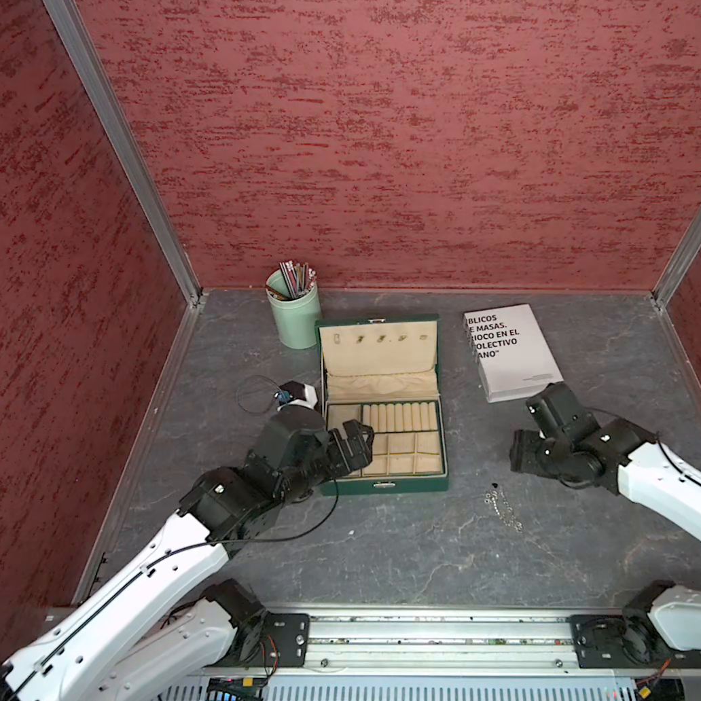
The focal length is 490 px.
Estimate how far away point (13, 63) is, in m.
0.701
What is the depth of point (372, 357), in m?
0.937
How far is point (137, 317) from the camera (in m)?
1.029
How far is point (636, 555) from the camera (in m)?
0.842
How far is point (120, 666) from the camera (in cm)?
51.6
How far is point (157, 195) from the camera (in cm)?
104.9
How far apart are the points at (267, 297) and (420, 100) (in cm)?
48.5
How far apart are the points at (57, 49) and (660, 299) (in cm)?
135.4
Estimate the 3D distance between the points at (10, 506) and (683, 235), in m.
1.363
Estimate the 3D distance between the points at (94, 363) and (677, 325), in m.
1.279
